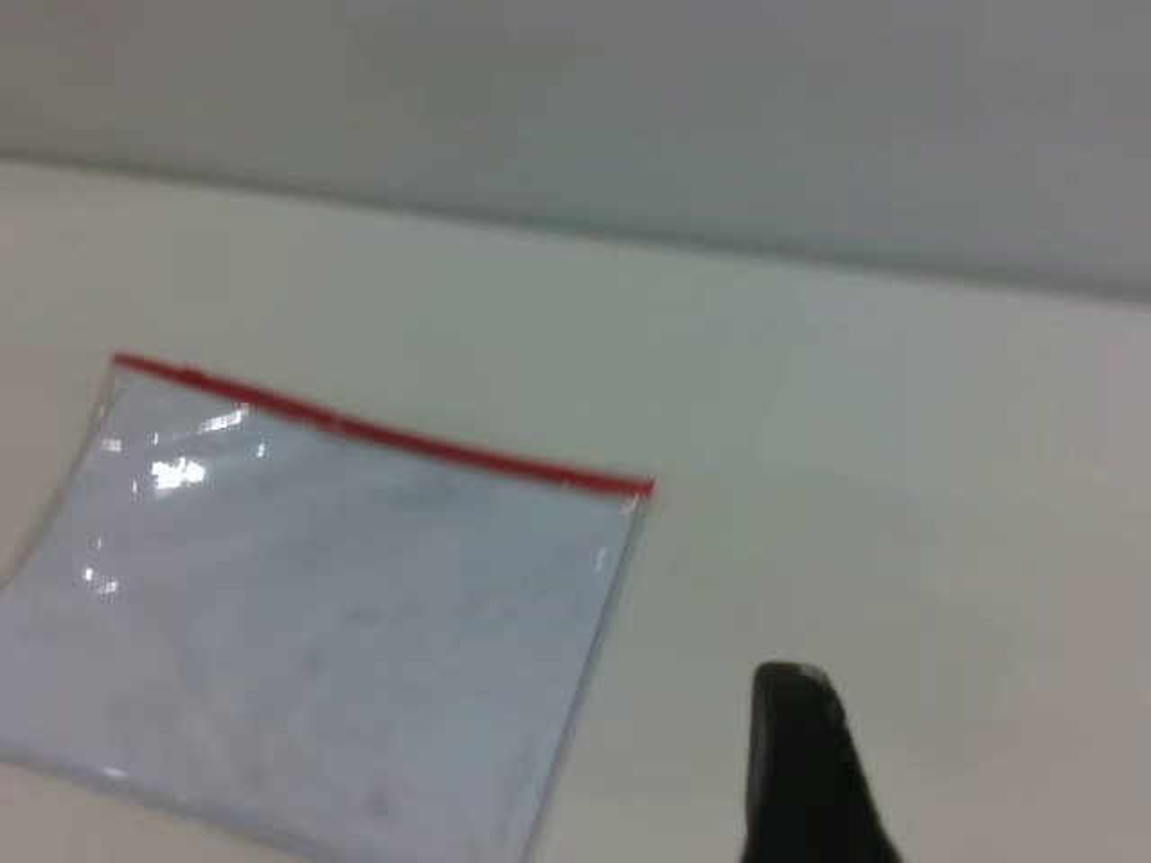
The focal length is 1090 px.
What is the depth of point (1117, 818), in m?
0.471
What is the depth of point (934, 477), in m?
0.585
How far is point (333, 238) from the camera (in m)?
0.728
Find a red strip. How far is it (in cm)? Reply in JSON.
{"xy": [337, 423], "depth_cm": 62.8}
